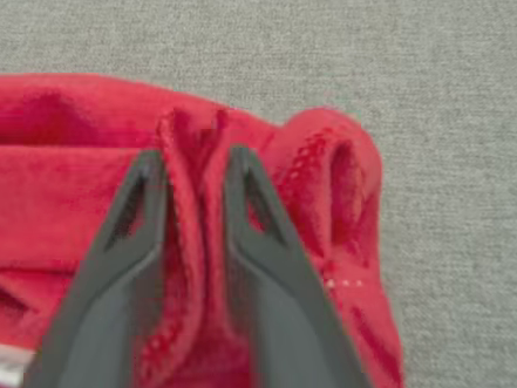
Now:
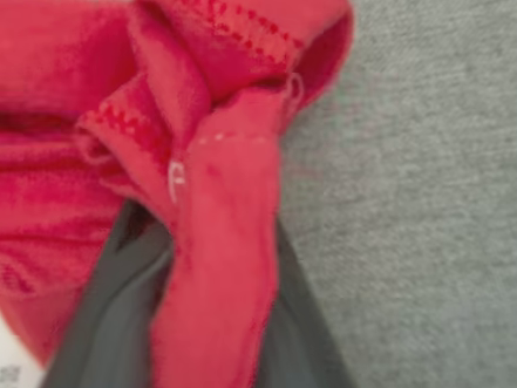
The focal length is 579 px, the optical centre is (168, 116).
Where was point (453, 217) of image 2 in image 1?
[450, 375]
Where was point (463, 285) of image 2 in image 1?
out of view
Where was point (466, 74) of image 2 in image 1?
[472, 267]
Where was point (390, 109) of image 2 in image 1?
[414, 282]
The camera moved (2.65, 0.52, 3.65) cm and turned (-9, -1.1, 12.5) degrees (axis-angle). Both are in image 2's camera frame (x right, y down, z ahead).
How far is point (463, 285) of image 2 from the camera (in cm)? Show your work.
In image 1: out of view, so can't triangulate
Depth ≈ 8.7 cm
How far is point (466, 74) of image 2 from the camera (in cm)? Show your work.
In image 1: (472, 267)
Lens distortion: small
Without the rotation = (472, 267) rotated by (9, 1.1, -12.5) degrees = (496, 106)
Shift in y = 106 - 74 = 32 px
Pixels from centre = 106 - 116 = -10 px
Depth = (focal length · move down - pixels from centre · move ahead) / shift = (579 · 0.52 - (-10) · 3.65) / 32 = (301.08 - (-36.5)) / 32 = 337.58 / 32 = 10.5 cm
